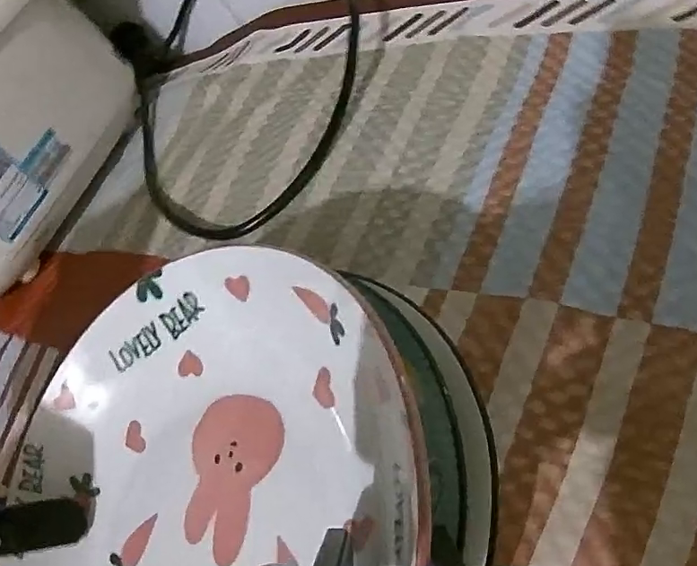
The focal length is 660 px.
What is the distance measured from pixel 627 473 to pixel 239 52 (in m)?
0.398

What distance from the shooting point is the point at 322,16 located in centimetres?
42.9

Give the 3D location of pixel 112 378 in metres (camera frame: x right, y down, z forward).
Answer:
(-0.095, 0.036, 0.254)

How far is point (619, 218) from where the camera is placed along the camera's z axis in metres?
0.238

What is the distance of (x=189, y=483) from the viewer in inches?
9.02

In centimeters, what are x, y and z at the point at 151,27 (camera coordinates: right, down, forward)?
(-17.2, -23.0, 54.3)

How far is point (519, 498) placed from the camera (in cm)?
20.0

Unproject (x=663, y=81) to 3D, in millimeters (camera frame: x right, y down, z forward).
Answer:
(135, -94, 263)

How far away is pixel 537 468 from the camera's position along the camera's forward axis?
0.666ft

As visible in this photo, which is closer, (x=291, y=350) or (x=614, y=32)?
(x=291, y=350)

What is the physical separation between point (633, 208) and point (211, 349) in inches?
6.49

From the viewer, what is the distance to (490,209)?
0.274 m

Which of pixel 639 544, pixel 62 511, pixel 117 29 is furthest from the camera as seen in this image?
pixel 117 29

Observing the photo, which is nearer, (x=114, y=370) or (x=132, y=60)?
(x=114, y=370)

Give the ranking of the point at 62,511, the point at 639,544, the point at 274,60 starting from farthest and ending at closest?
the point at 274,60 > the point at 62,511 > the point at 639,544

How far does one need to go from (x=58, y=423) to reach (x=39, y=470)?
0.85 inches

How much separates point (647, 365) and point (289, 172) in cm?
22.2

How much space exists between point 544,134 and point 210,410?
0.592ft

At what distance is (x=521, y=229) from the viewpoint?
26.0 cm

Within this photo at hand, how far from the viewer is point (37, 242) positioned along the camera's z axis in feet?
1.466

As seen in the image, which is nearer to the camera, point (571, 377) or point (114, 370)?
point (571, 377)

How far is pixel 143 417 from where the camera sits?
0.250 m

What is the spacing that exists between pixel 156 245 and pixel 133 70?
0.792ft
